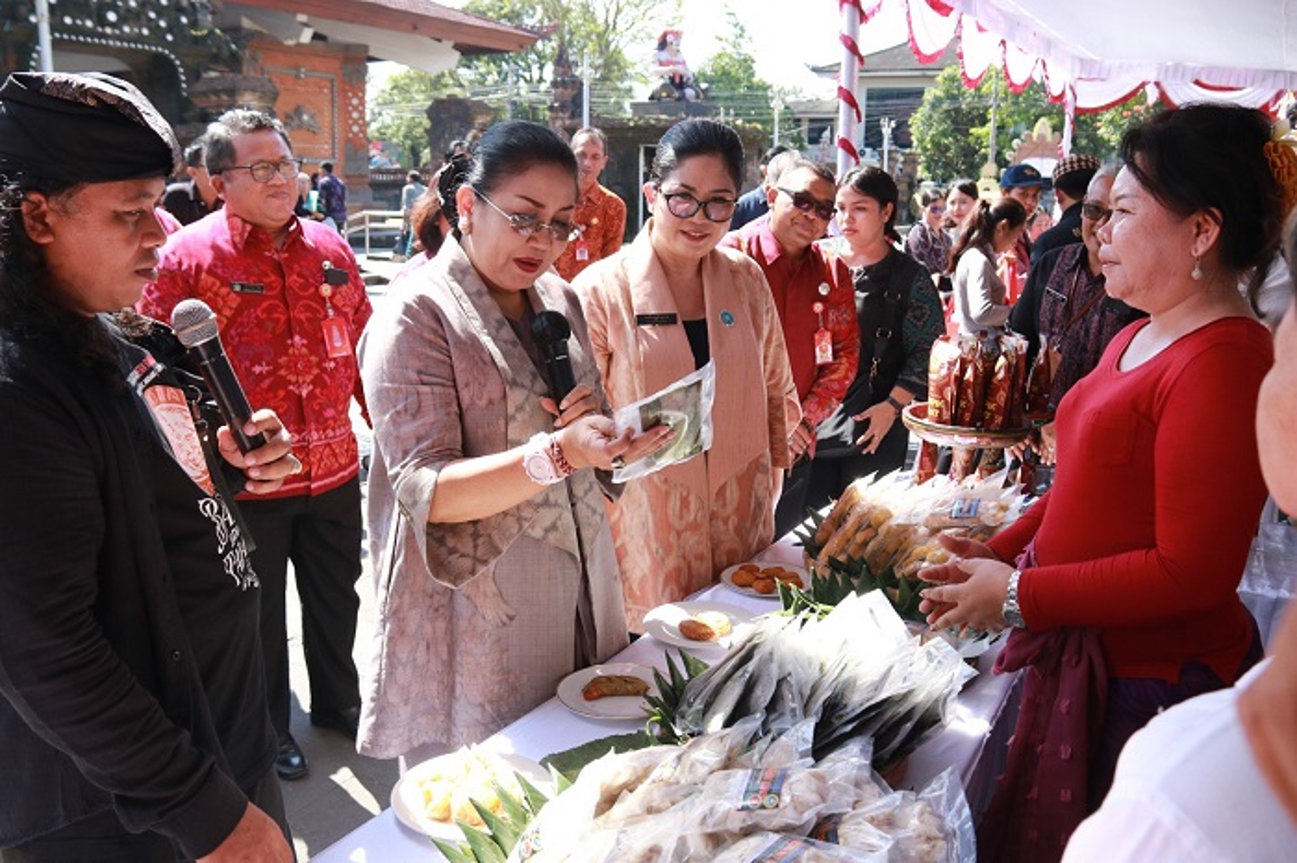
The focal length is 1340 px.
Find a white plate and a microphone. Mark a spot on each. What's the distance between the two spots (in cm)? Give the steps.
White plate: pixel (449, 828), depth: about 159.9 cm
Microphone: pixel (215, 367), depth: about 161.6 cm
Difference in the image plane: about 62.2 cm
Depth difference = 161.6 - 159.9 = 1.7 cm
Total distance = sqrt(difference in the image plane^2 + depth difference^2) = sqrt(62.2^2 + 1.7^2) = 62.2 cm
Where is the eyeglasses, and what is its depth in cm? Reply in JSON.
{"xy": [532, 223], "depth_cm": 185.1}
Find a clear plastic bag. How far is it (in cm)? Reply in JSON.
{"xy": [675, 415], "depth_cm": 177.8}
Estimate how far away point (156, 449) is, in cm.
151.5
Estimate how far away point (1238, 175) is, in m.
1.650
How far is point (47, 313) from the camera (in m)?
1.407
